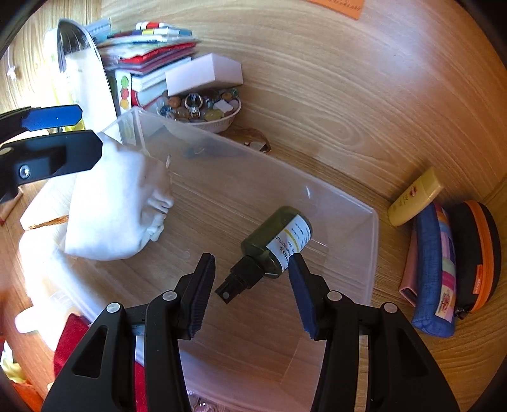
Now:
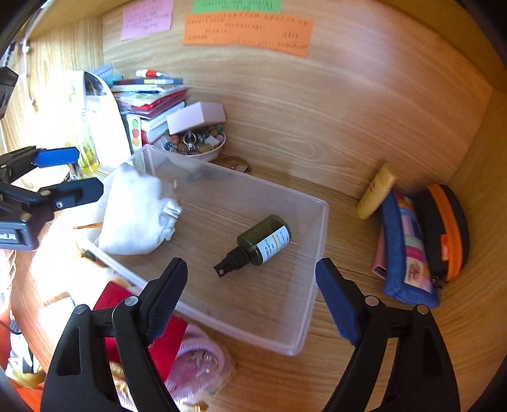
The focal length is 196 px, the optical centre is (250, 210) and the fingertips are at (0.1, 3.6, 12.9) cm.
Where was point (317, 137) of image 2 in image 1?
[357, 119]
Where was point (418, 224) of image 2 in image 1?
[452, 244]
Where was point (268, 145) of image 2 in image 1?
[295, 120]
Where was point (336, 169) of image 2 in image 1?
[373, 161]
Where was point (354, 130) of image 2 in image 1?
[401, 119]
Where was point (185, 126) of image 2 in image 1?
[190, 84]
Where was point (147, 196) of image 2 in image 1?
[126, 180]
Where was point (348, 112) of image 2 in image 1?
[399, 96]
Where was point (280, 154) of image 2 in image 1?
[308, 133]
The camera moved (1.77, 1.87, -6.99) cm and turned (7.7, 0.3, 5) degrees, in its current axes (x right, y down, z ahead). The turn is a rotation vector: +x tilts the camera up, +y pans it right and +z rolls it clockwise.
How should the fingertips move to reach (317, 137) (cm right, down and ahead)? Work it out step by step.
In image 1: (357, 119)
Lens distortion: too large to triangulate
Estimated depth: about 28.6 cm
Right of the camera: about 10.7 cm
Down from the camera: about -11.7 cm
Offset = (right, down, depth) - fingertips = (10.7, -11.7, 28.6) - (0.1, 3.6, 12.9) = (10.6, -15.3, 15.7) cm
If I closed now, would that point be between the fingertips? no
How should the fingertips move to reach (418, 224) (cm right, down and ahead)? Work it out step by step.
In image 1: (452, 244)
Lens distortion: too large to triangulate
Estimated depth: about 21.3 cm
Right of the camera: about 25.2 cm
Down from the camera: about 2.1 cm
Offset = (right, down, depth) - fingertips = (25.2, 2.1, 21.3) - (0.1, 3.6, 12.9) = (25.1, -1.5, 8.4) cm
If I closed now, would that point be between the fingertips? no
